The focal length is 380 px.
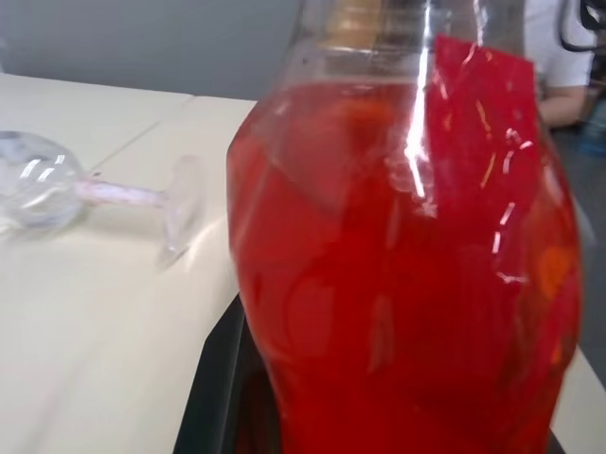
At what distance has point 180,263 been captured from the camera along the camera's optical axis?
0.857 ft

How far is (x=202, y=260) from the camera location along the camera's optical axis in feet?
0.871

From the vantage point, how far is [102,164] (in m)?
0.364

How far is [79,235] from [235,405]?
264 mm

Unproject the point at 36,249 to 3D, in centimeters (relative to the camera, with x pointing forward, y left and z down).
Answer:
(26.1, 18.9, 1.4)

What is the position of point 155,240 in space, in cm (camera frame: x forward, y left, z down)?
(27.6, 10.9, 0.9)

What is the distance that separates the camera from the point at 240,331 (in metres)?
0.062

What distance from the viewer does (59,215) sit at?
267 millimetres

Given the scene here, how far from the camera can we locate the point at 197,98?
0.578 m

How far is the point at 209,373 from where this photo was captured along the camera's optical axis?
62mm

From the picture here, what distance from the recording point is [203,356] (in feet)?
0.215

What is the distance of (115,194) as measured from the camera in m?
0.270

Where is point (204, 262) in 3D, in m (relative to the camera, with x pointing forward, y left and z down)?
(0.264, 0.069, 0.024)
